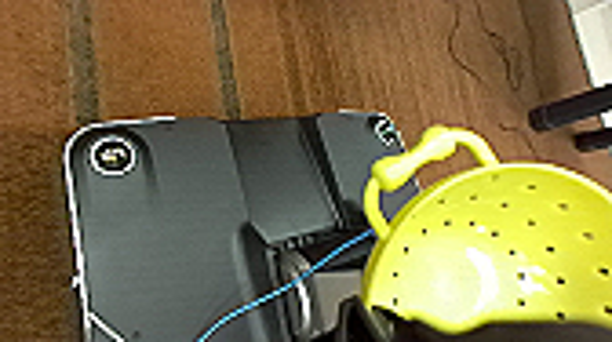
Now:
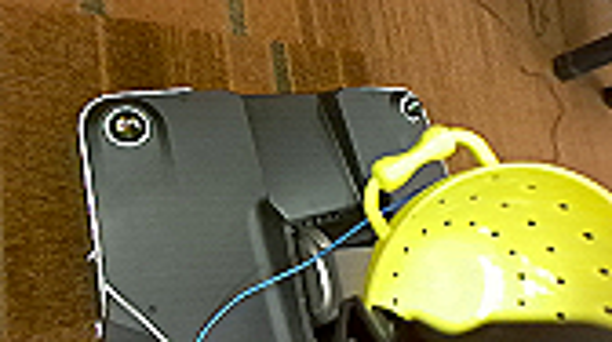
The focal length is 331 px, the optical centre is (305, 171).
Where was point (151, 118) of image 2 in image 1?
[136, 146]
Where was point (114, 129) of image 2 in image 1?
[100, 158]
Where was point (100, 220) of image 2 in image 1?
[85, 250]
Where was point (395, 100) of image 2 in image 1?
[370, 124]
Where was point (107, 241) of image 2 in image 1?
[92, 271]
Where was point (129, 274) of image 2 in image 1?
[114, 302]
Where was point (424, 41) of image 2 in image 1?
[398, 63]
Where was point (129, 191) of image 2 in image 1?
[114, 219]
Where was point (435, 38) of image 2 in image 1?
[408, 60]
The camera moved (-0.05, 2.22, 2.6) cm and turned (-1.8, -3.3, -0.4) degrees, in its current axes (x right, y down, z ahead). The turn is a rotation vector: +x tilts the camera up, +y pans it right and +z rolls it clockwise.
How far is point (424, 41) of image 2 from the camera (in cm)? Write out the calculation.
Match in image 1: (398, 63)
Lens distortion: small
With the camera's turn undone = (398, 63) rotated by (1.8, 3.3, 0.4) degrees = (421, 50)
Disparity in y = 50 - 41 = 9 px, too small to triangulate
Depth by eye ~ 113.4 cm
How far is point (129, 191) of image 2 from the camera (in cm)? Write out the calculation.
Match in image 1: (114, 219)
Lens distortion: small
With the camera's turn undone = (114, 219) rotated by (1.8, 3.3, 0.4) degrees = (139, 206)
Disparity in y = 206 - 191 = 15 px
Pixels from centre = 206 - 171 = 35 px
Depth = (focal length * move down - pixels from centre * move ahead) / disparity = (331 * 2.22 - 35 * 2.6) / 15 = (734.82 - 91) / 15 = 643.82 / 15 = 42.9 cm
